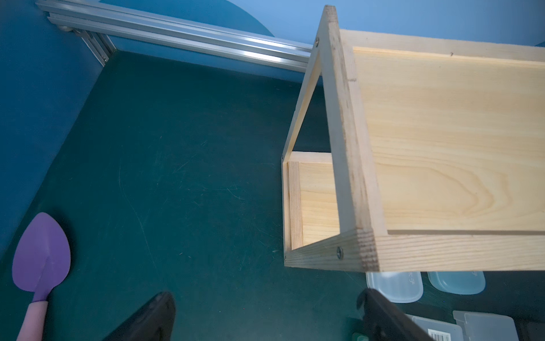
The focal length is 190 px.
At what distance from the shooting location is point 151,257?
28.2 centimetres

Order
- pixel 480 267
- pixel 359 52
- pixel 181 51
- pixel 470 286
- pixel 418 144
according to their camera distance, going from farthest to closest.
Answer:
pixel 181 51, pixel 470 286, pixel 359 52, pixel 418 144, pixel 480 267

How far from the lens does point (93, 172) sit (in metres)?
0.32

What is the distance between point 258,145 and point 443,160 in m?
0.27

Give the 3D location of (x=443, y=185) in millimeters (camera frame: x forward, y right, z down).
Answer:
(124, 110, 9)

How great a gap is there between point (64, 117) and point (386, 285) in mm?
582

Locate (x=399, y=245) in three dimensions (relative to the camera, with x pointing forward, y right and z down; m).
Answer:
(0.101, 0.067, 0.037)

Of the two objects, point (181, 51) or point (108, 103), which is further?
point (181, 51)

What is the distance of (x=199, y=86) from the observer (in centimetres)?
39.7

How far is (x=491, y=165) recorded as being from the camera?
0.13 meters

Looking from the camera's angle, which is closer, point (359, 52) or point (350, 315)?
point (359, 52)

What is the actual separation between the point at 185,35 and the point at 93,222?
33.6 centimetres

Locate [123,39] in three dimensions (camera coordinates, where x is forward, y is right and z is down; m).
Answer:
(0.397, -0.303, -0.249)

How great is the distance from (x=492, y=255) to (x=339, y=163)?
0.314ft

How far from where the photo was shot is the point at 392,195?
117mm

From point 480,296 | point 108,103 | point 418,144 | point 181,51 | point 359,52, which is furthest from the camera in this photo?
point 181,51

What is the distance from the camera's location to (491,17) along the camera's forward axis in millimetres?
314

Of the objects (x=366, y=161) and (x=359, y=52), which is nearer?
(x=366, y=161)

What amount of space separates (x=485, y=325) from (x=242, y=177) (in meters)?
0.42

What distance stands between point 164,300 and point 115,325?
271 mm

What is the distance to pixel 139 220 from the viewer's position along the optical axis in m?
0.30

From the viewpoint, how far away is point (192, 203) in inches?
12.35

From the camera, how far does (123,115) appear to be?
359 millimetres
